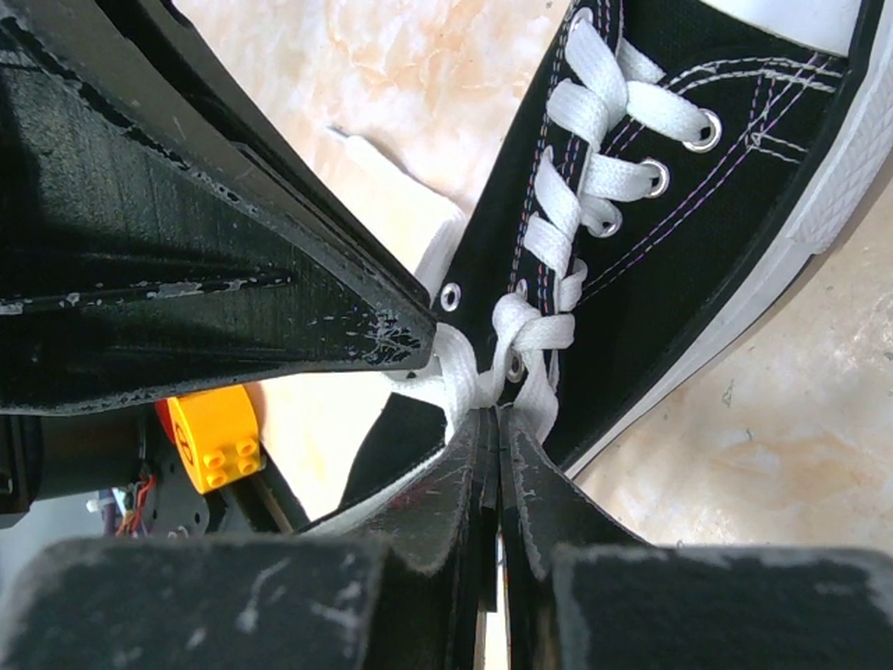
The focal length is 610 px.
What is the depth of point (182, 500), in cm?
35.1
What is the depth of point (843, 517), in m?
0.149
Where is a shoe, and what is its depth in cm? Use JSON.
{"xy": [712, 112], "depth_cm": 13.4}
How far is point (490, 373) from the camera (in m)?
0.146
